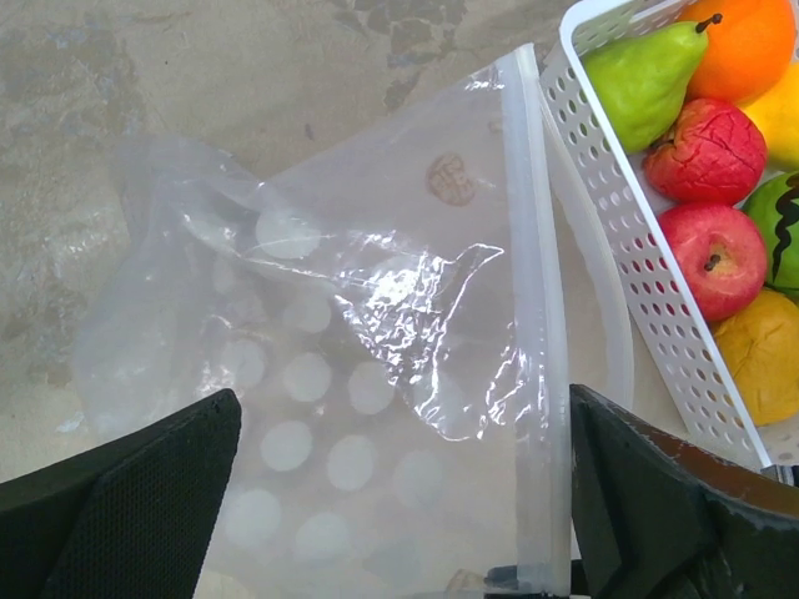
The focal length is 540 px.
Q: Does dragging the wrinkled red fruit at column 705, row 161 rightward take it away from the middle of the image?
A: yes
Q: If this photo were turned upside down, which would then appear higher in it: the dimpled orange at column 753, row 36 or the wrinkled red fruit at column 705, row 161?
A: the wrinkled red fruit
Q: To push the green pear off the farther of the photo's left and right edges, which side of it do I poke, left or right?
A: right
